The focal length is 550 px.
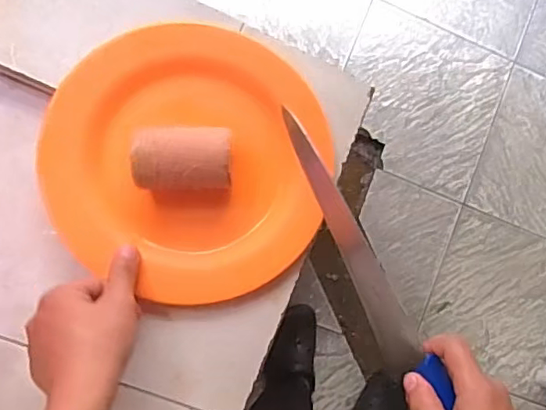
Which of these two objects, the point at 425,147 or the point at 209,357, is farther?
the point at 425,147

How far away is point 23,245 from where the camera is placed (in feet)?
1.782

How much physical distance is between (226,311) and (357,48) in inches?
37.32

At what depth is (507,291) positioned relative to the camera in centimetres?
125.4

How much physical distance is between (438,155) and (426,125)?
0.250ft

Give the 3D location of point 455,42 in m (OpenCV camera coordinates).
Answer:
(0.445, -0.392, 1.295)

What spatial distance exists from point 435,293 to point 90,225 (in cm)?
94.2

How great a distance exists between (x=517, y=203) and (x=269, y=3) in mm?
750

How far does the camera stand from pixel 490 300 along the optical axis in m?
1.254

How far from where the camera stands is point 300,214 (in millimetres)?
514

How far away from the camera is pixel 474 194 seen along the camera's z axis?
127.4 centimetres

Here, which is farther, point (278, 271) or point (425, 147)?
point (425, 147)

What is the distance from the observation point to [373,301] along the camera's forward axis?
0.459 m

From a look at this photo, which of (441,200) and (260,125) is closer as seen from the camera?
(260,125)

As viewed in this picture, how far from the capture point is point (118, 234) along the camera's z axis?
1.679ft

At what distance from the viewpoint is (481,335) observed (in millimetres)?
1243

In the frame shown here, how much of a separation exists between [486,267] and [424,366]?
928 mm

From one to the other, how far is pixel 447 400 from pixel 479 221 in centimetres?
94.5

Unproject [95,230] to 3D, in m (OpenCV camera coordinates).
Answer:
(-0.146, 0.023, 0.508)

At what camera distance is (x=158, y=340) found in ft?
1.673

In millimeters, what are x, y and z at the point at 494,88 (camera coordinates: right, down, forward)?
(540, -282, 1281)
